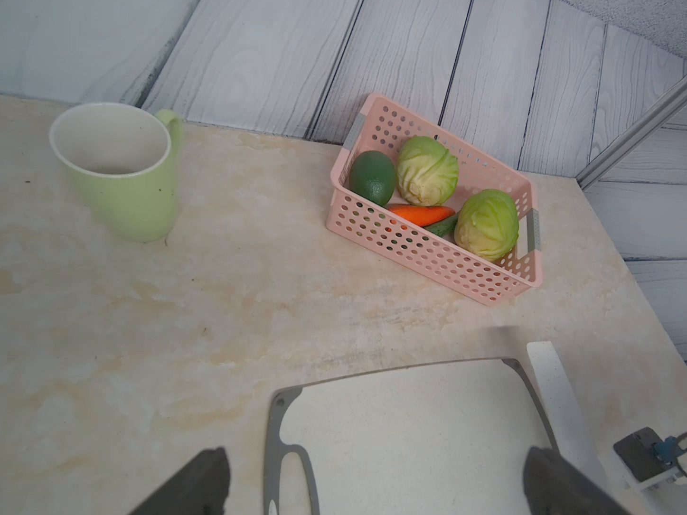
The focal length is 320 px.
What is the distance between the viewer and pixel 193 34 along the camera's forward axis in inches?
15.43

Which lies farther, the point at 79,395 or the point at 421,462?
the point at 421,462

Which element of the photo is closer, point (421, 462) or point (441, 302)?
point (421, 462)

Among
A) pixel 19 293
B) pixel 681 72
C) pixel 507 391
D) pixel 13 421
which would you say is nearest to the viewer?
pixel 13 421

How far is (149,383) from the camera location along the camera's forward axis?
28.5 cm

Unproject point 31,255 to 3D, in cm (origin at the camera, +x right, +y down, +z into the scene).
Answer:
(-28.0, -0.1, 31.0)

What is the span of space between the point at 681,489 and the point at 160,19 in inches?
25.48

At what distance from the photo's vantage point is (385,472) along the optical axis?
11.77 inches

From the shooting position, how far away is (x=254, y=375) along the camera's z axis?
0.311m

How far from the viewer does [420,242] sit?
383mm

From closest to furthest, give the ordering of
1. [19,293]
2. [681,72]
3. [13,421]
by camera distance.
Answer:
[13,421] < [19,293] < [681,72]

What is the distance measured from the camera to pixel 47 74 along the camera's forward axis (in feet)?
1.278

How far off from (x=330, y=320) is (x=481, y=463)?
0.722 ft

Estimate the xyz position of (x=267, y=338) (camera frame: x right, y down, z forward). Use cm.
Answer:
(-7.7, 7.9, 33.2)

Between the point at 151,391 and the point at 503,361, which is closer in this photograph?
the point at 151,391

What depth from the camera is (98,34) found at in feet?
1.226

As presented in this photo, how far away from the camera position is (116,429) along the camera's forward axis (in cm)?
26.3

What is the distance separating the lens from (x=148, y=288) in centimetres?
32.3

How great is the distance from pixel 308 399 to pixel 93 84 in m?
0.423

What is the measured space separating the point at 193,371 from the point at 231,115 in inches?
13.04

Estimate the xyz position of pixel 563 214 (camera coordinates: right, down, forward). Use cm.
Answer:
(45.0, -8.1, 62.3)

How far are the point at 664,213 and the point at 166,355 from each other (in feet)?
2.842

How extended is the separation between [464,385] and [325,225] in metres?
0.254
